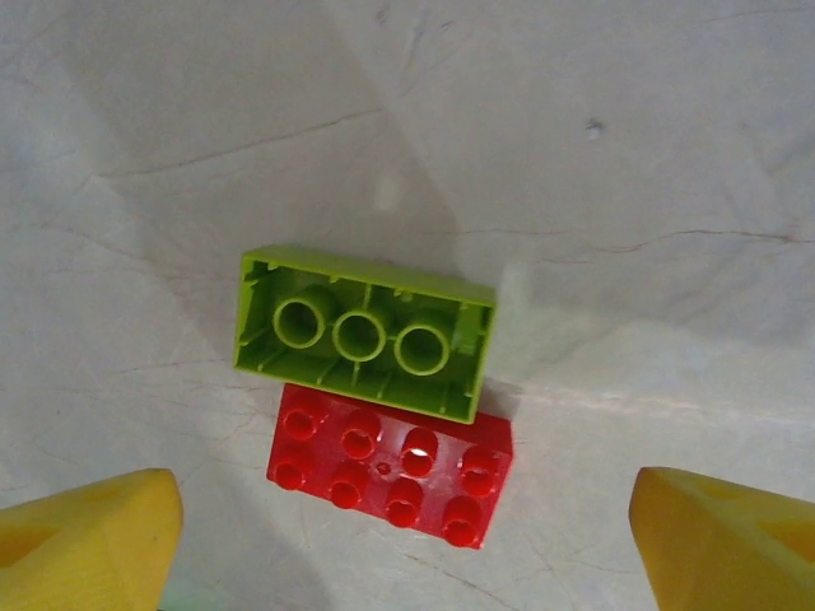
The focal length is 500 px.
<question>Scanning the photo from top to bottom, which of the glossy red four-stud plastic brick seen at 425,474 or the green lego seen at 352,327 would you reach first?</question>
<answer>the green lego</answer>
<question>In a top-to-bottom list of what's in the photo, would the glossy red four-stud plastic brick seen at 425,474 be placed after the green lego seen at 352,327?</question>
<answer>yes</answer>
